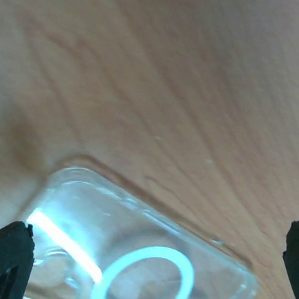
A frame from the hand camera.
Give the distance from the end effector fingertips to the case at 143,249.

5.9 cm

